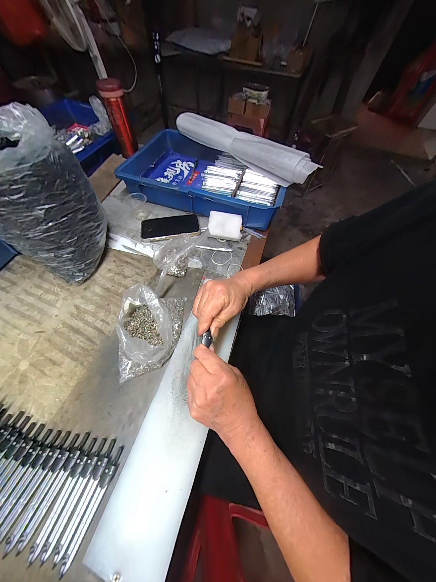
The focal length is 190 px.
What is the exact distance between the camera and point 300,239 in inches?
53.38

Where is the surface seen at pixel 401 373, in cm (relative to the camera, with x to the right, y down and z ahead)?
(14.5, 6.5, 14.9)

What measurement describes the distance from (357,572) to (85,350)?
411mm

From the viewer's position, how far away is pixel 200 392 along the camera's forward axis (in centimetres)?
21.7

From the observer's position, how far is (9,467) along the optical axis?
0.244m

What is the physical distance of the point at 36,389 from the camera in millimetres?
296

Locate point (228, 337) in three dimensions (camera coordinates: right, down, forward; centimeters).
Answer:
(2.0, 8.7, 35.2)

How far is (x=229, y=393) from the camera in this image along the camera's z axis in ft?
0.700

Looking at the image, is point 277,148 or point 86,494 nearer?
point 86,494

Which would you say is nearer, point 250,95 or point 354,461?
point 354,461

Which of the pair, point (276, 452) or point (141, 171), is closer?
point (276, 452)

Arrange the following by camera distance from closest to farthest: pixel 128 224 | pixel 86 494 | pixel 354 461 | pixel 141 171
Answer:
1. pixel 354 461
2. pixel 86 494
3. pixel 128 224
4. pixel 141 171

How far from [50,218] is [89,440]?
1.104 ft

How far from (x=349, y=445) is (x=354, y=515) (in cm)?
4.8

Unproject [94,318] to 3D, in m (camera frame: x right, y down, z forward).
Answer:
(-0.235, 0.052, 0.360)

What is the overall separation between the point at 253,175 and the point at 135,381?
0.529 metres

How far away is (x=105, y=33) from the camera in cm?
116.6

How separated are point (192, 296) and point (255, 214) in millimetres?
246

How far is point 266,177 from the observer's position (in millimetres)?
468

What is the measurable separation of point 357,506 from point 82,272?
494 millimetres

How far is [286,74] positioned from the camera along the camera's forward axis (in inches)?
42.74

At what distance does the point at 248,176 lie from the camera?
48.2cm

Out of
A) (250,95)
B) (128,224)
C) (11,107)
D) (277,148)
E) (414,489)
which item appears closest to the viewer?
(414,489)
